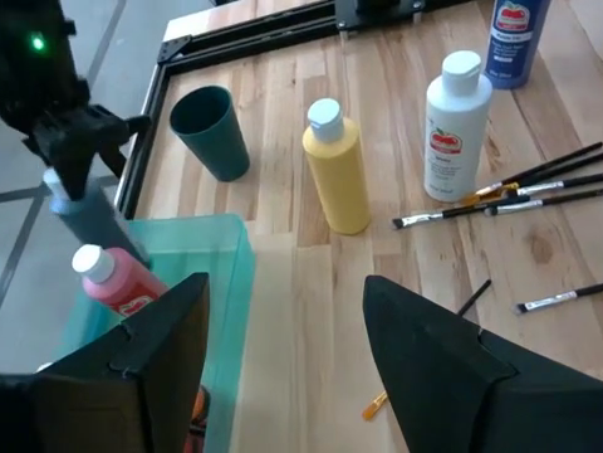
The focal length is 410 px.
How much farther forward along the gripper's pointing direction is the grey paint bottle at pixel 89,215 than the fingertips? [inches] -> 10.4 inches.
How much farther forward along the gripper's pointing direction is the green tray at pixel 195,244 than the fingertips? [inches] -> 14.5 inches.
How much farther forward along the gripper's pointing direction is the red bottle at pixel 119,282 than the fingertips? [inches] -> 8.4 inches.
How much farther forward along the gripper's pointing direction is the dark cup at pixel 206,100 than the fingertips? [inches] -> 17.3 inches.
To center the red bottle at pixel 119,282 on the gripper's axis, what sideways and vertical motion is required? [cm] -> The gripper should go 12.4 centimeters left and 10.4 centimeters down.
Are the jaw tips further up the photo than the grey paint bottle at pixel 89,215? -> No.
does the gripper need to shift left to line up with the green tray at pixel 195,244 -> Yes
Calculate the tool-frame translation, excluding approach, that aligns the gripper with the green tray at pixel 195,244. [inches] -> You'd move 3.2 inches left and 5.2 inches down.
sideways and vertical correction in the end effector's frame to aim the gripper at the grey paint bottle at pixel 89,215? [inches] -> Shift 6.4 inches left and 2.4 inches down.
